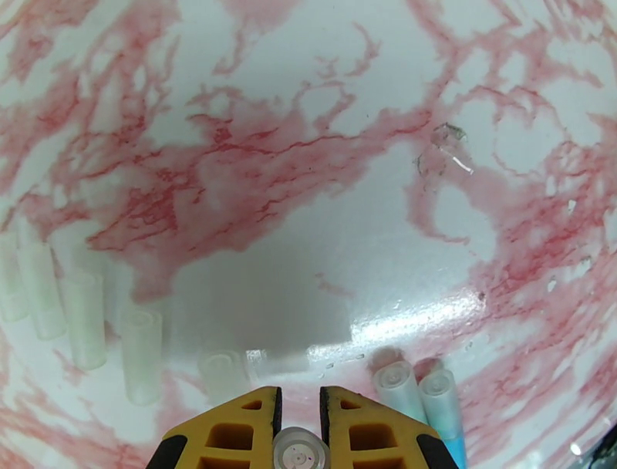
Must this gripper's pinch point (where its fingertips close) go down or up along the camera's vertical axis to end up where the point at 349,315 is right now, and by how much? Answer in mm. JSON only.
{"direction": "up", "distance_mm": 22}

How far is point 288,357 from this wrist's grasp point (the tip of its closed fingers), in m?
0.022

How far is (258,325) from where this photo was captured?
4.21 inches

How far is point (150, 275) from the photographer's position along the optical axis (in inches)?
3.95

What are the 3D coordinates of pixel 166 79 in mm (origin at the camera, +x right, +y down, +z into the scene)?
(-42, -49, 86)

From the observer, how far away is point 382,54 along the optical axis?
0.088 metres

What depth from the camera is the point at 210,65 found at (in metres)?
0.086

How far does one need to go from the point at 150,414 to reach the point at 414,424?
11.1cm

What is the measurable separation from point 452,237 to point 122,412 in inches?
6.12

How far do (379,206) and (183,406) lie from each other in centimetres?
10.8

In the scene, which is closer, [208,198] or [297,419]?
[208,198]

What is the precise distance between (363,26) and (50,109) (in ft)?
0.371

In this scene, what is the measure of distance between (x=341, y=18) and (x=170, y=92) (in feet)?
0.190

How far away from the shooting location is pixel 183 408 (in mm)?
115

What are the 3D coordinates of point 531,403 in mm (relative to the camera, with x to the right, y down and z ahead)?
(133, 95, 133)

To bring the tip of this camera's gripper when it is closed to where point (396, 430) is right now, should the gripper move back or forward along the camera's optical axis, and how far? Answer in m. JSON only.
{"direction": "back", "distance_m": 0.027}

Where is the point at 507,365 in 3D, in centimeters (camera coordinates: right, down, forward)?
(9.7, 6.0, 12.2)

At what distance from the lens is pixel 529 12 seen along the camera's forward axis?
3.26 inches

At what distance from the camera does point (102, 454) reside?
0.406 ft

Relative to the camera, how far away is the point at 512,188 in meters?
0.101

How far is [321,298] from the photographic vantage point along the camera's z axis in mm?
106

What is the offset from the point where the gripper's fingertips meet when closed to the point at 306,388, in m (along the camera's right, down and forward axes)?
(-0.001, 0.008, 0.024)

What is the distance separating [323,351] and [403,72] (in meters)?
0.098

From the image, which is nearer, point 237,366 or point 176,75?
point 176,75

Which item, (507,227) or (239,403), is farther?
(507,227)
